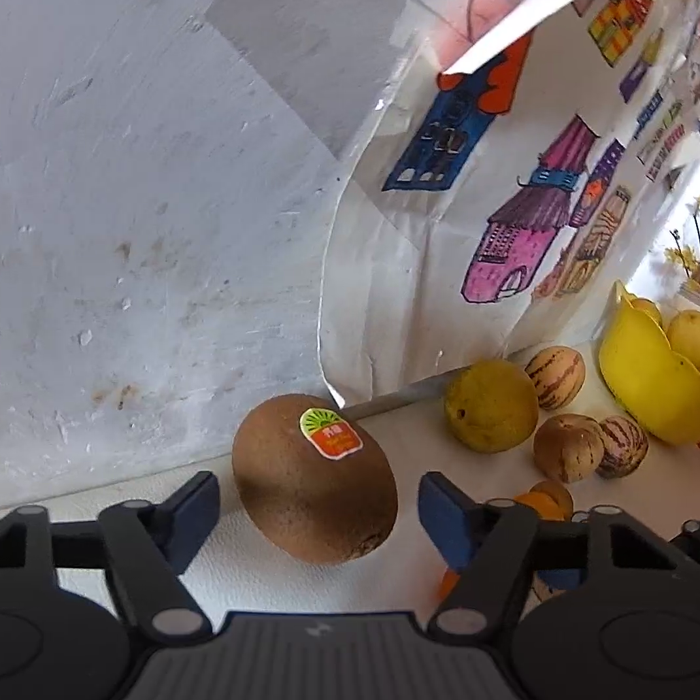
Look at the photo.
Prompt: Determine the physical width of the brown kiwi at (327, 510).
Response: 6.1 centimetres

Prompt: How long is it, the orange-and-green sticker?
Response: 2.0 centimetres

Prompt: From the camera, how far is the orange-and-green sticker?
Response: 15.3 centimetres

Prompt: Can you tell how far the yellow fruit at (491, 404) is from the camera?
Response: 24.4 centimetres

